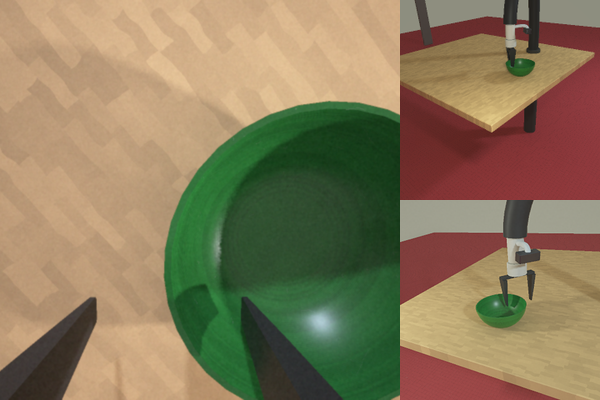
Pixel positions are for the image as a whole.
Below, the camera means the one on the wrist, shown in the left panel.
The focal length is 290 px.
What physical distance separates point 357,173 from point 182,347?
150 mm

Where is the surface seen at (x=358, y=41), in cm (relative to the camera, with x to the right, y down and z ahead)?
(9.2, -9.3, 17.6)

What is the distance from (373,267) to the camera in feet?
0.575

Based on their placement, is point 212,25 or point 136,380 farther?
point 136,380

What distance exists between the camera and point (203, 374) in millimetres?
195

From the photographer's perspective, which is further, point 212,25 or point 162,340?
point 162,340

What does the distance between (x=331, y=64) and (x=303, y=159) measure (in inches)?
2.40

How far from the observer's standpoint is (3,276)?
0.591 ft

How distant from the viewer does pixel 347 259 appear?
0.602 feet

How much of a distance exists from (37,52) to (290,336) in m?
0.220

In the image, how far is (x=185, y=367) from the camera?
0.194m

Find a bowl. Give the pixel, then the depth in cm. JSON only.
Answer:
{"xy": [321, 248], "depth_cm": 18.5}

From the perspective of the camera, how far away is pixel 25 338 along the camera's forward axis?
185mm

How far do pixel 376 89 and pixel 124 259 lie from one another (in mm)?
184

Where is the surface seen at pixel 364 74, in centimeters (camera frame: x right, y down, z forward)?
(9.7, -7.5, 17.8)

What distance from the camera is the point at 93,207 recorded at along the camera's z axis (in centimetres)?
17.8

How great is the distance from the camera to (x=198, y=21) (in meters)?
0.169
